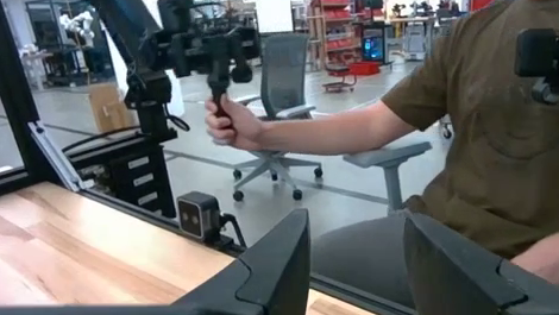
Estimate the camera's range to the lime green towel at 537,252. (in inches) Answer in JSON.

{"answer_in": null}

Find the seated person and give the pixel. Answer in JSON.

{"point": [509, 120]}

